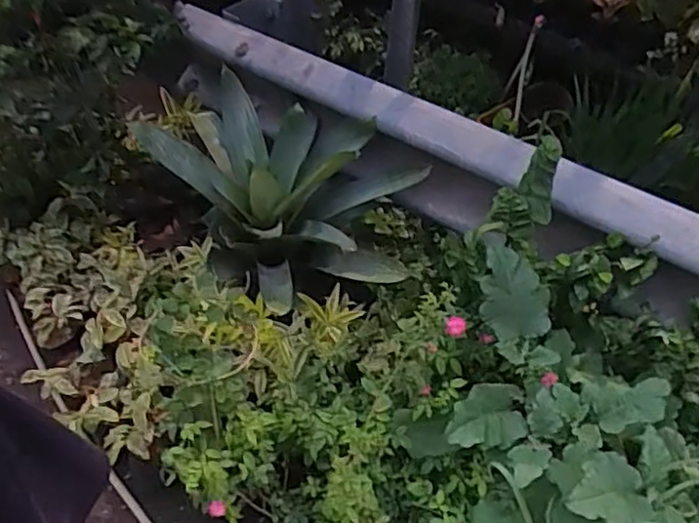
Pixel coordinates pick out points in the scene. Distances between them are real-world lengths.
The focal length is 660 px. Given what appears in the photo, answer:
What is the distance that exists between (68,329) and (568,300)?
1185 mm

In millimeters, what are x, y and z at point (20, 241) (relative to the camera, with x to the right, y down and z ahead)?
(-853, -52, 1708)

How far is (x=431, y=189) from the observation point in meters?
1.557

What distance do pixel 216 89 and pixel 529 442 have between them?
115.9 centimetres

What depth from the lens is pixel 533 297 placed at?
1296 mm

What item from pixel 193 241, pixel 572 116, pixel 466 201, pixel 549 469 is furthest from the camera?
pixel 572 116

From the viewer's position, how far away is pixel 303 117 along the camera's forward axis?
1.625 metres

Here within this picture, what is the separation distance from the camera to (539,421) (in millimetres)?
1271

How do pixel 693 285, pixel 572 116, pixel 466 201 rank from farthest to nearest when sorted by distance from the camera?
pixel 572 116 > pixel 466 201 > pixel 693 285

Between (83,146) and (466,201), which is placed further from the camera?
(83,146)

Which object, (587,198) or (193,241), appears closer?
(587,198)

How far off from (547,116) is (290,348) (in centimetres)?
153.4

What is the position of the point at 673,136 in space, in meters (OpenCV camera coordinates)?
(1.143, -0.443, 2.323)

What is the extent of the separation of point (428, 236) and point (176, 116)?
779mm

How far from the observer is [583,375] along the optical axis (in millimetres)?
1331

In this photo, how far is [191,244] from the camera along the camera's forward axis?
5.744ft

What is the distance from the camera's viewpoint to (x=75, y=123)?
5.724 ft

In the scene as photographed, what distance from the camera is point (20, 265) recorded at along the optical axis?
1.715 m

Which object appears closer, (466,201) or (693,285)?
(693,285)

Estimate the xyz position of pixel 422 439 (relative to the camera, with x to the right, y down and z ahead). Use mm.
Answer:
(146, 358, 1323)

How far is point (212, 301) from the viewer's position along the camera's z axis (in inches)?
52.67

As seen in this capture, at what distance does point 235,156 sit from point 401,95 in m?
0.497

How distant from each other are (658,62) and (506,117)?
2.191ft
